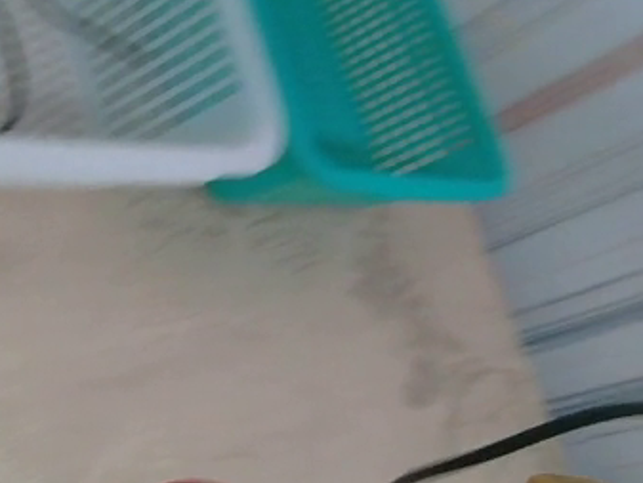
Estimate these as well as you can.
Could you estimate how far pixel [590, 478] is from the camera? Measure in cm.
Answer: 76.9 cm
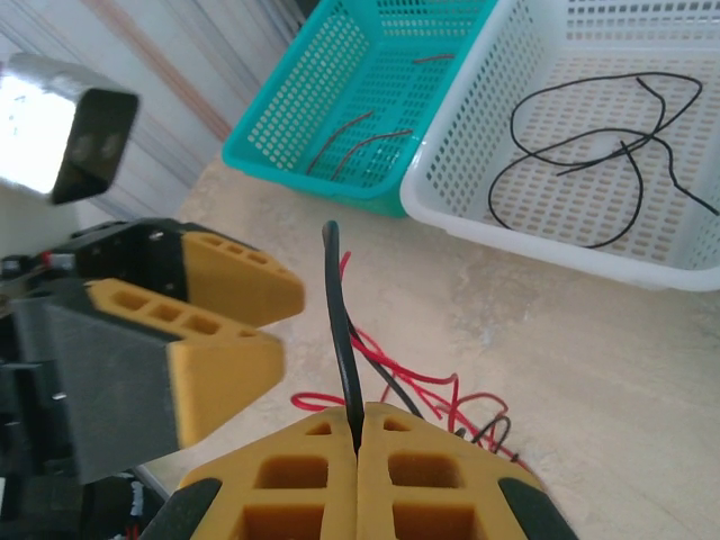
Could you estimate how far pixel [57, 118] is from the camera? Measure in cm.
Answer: 13.5 cm
